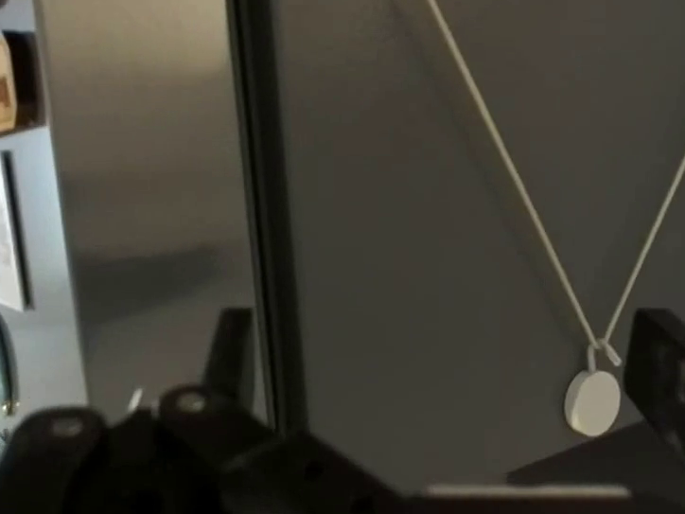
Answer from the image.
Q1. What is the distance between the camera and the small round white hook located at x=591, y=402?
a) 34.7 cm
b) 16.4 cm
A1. a)

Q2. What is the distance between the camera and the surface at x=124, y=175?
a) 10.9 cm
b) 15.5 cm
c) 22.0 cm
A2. c)

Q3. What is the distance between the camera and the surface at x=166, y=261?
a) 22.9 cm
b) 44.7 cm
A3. a)

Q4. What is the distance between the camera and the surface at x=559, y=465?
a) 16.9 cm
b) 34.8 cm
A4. b)

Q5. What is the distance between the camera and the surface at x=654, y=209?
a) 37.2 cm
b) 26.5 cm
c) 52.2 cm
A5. a)

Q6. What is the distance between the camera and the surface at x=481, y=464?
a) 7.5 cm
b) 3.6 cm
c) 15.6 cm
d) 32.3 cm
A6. d)

